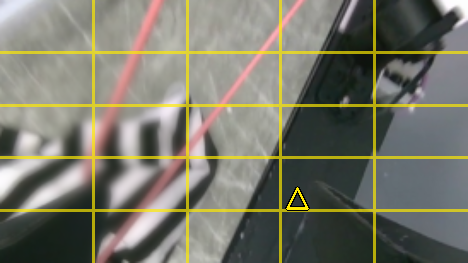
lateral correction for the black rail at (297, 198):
right
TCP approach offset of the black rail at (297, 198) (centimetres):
15.3
